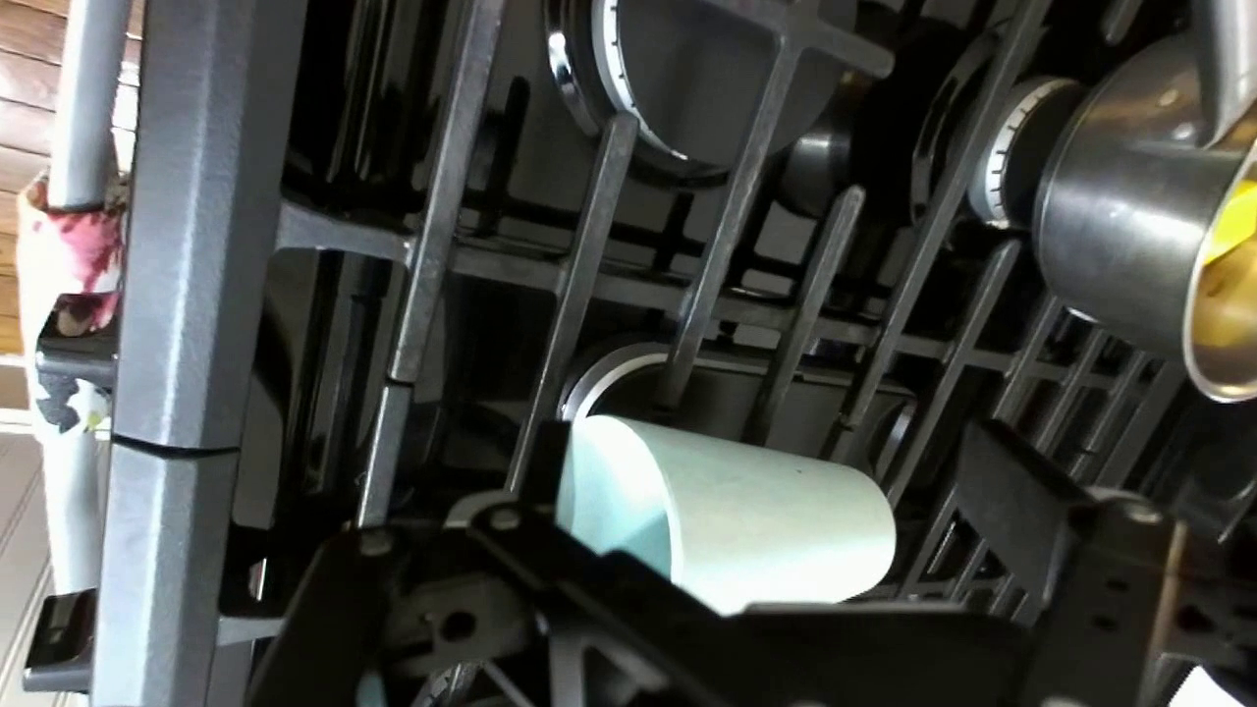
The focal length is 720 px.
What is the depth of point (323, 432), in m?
0.251
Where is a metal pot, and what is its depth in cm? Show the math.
Position in the image: (1136, 192)
Opposite edges: (1145, 50), (1145, 347)
Span in pixels = 347 - 50 = 297 px
Physical span ≈ 12.0 cm
Depth = focal length * physical span / span in pixels = 720 * 12.0 / 297 = 29.1 cm
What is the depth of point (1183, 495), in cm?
47.3
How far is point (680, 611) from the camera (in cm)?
8.7
